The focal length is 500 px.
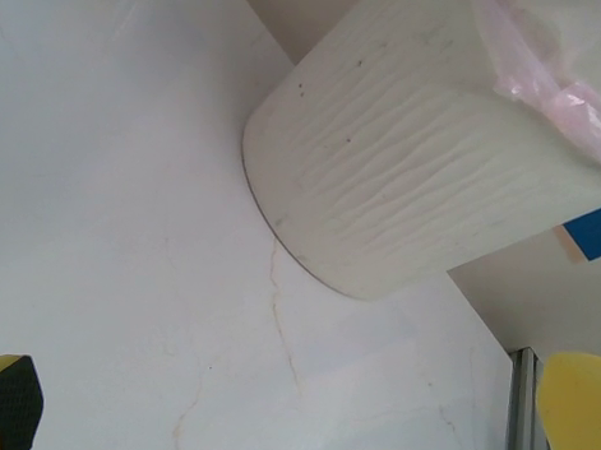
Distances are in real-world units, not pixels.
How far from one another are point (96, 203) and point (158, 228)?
0.144ft

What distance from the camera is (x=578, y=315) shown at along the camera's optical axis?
649mm

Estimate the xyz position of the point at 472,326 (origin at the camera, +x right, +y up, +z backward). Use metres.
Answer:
(0.198, -0.117, -0.594)

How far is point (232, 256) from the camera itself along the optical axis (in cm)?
36.2

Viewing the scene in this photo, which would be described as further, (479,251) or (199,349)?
(479,251)

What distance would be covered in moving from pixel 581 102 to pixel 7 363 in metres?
0.285

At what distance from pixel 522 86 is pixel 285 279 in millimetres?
215

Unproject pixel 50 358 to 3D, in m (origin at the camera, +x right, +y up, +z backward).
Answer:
(-0.120, -0.064, -0.238)

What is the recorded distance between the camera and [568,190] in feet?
1.035

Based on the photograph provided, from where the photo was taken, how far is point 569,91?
266mm

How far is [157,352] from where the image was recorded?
0.927ft

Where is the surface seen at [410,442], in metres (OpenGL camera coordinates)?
(0.085, -0.170, -0.406)

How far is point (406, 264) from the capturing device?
395 millimetres

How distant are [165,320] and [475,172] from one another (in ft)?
0.693

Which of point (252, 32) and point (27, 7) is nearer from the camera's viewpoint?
point (27, 7)

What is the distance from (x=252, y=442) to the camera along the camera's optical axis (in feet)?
0.982

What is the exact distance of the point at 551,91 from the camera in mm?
266

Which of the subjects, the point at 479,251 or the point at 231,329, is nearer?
the point at 231,329

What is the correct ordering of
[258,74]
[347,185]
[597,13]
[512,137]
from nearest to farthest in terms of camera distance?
[597,13] → [512,137] → [347,185] → [258,74]

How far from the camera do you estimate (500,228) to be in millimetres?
356

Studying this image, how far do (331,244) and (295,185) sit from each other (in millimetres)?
53

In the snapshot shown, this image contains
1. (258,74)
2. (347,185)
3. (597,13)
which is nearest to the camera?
(597,13)

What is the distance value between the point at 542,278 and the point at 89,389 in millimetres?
574
